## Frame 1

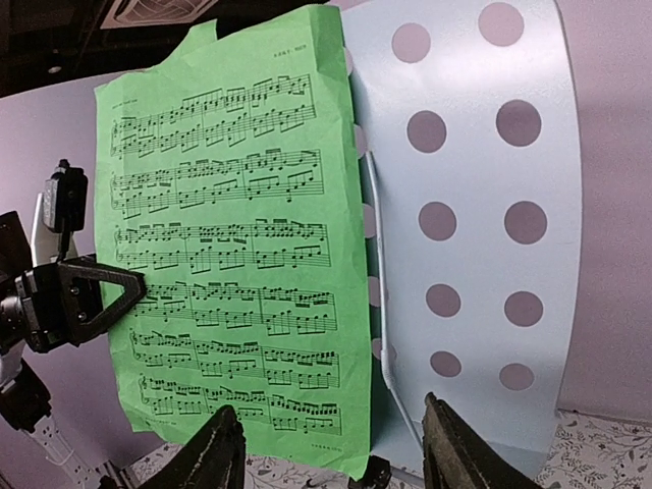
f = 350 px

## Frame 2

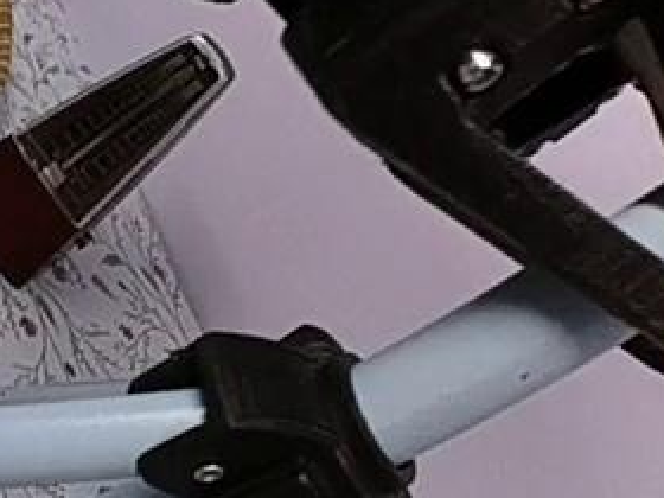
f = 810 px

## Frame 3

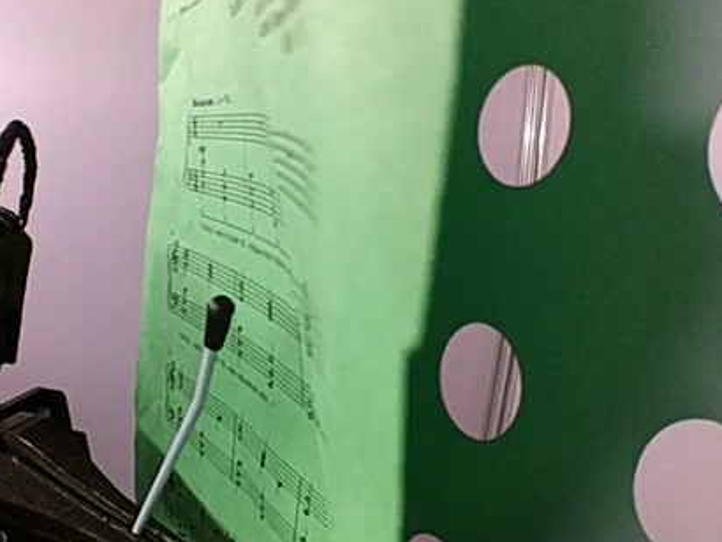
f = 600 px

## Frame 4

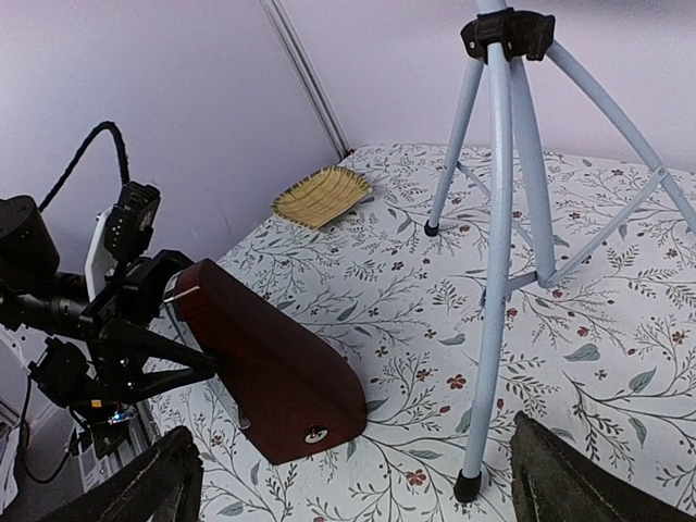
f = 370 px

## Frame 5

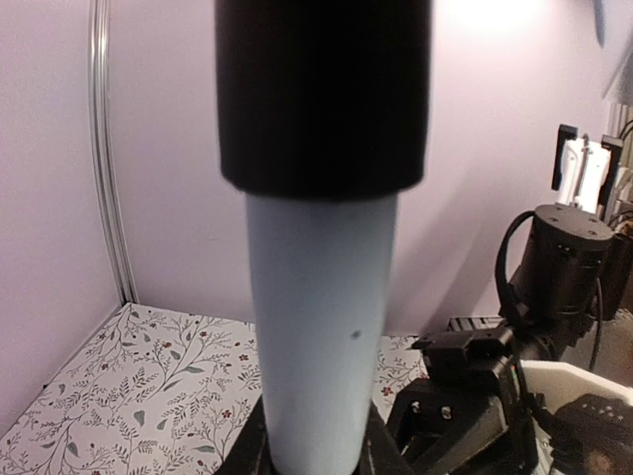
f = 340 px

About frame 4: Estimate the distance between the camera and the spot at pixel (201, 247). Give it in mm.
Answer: approx. 769 mm
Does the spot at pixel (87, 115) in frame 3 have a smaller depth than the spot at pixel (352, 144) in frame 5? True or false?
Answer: false
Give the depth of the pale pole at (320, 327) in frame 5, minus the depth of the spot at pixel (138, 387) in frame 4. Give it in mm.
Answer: -174 mm
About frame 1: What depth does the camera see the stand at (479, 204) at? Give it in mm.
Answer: approx. 149 mm
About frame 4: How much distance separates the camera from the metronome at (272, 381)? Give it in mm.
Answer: approx. 268 mm
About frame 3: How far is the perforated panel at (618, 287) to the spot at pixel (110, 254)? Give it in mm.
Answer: approx. 695 mm
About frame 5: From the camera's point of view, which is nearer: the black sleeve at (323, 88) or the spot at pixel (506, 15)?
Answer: the black sleeve at (323, 88)
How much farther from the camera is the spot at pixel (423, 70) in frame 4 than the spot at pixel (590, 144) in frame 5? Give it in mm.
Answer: 312 mm
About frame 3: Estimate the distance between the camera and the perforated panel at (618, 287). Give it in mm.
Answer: approx. 76 mm
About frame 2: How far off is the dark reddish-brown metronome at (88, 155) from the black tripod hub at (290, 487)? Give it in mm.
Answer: approx. 430 mm
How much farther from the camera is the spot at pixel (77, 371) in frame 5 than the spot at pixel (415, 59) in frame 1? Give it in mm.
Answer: 321 mm
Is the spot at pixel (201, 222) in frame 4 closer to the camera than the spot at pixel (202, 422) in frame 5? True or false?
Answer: false
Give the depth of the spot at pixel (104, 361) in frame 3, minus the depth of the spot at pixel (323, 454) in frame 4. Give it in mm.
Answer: 393 mm
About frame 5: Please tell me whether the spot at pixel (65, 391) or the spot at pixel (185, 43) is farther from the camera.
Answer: the spot at pixel (185, 43)
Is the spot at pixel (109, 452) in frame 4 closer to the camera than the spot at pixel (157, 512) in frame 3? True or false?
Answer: false
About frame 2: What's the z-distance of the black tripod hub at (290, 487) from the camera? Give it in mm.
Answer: approx. 116 mm
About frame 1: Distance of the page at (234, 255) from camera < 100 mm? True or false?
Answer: false
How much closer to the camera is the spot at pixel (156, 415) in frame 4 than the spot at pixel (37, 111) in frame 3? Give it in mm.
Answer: 179 mm
